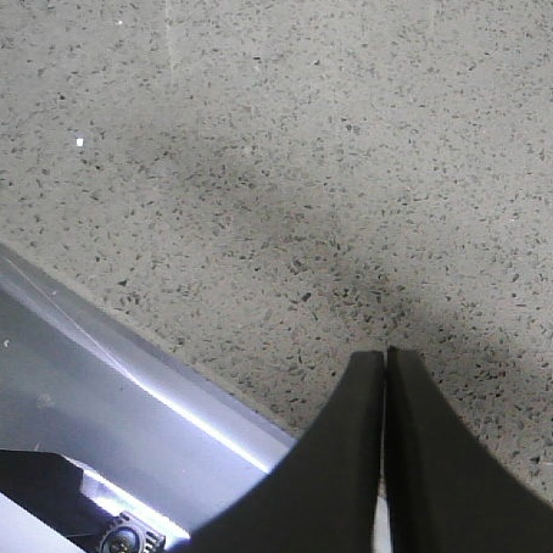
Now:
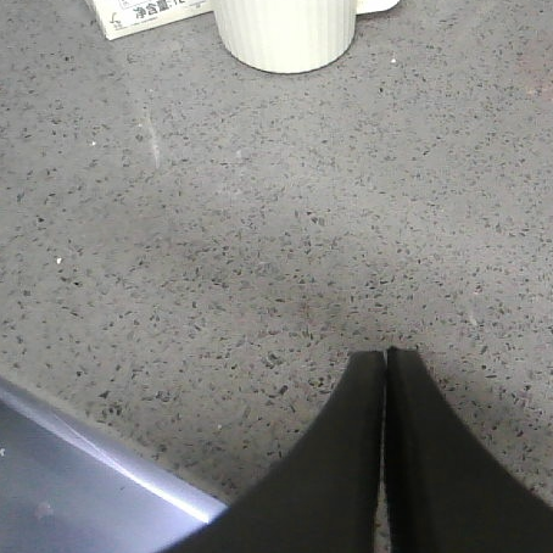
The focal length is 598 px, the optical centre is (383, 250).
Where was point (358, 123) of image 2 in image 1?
[402, 29]
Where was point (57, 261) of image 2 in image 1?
[78, 142]
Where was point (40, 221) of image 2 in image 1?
[62, 98]
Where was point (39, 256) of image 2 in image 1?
[59, 135]
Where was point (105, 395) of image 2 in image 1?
[124, 283]
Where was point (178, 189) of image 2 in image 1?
[207, 80]
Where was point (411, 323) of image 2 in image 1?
[442, 243]
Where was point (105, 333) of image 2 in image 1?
[126, 220]
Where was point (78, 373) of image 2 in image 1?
[97, 258]
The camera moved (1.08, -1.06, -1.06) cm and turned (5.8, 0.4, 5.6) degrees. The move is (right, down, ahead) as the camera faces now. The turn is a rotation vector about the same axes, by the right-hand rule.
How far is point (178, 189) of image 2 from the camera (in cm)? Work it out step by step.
Match in image 1: (207, 80)
Lens distortion: small
Corrected for the turn = (207, 80) rotated by (-5.8, -0.4, -5.6) degrees = (194, 161)
Disparity in y = 161 − 189 = -28 px
Pixels from centre = 161 − 250 = -89 px
Depth = (focal length × move down − pixels from centre × move ahead) ÷ disparity = (598 × (-1.06) − (-89) × (-1.06)) ÷ (-28) = (-633.88 − 94.34) ÷ (-28) = -728.22 ÷ (-28) = 26.0 cm
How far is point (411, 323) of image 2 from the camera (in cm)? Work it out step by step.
Match in image 1: (442, 243)
Lens distortion: small
Corrected for the turn = (442, 243) rotated by (-5.8, -0.4, -5.6) degrees = (440, 298)
Disparity in x = 440 − 411 = 29 px
Pixels from centre = 440 − 383 = 57 px
Depth = (focal length × move right − pixels from centre × move ahead) ÷ disparity = (598 × 1.08 − 57 × (-1.06)) ÷ 29 = (645.84 − (-60.42)) ÷ 29 = 706.26 ÷ 29 = 24.4 cm
